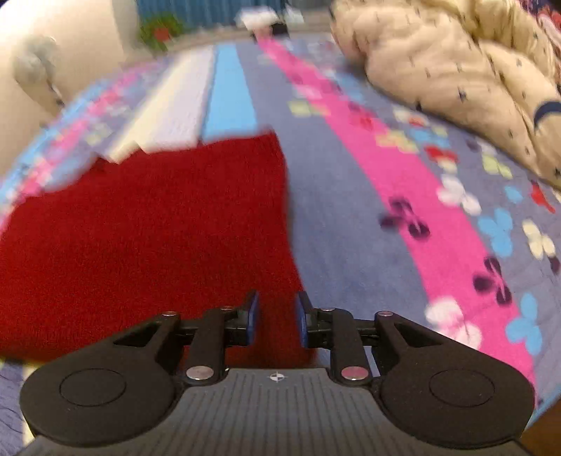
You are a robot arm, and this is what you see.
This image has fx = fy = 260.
Looking at the point at (403, 73) and the beige quilt at (455, 70), the one further back is the point at (403, 73).
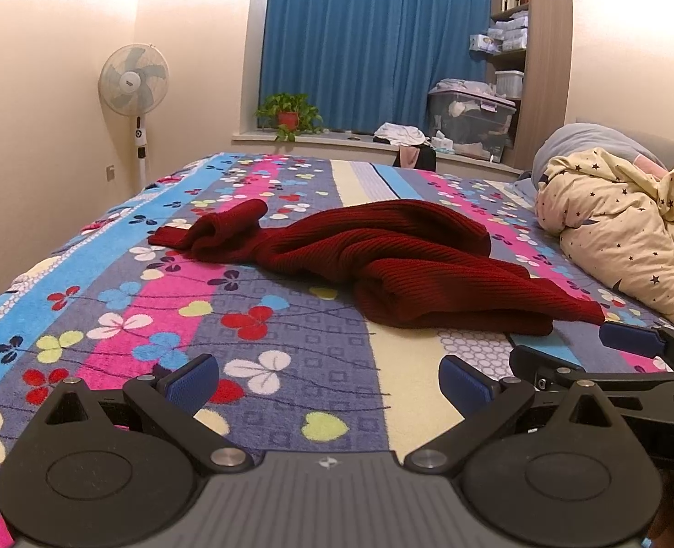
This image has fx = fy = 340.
Looking at the point at (121, 273) and the blue curtain at (368, 46), the one further back is the blue curtain at (368, 46).
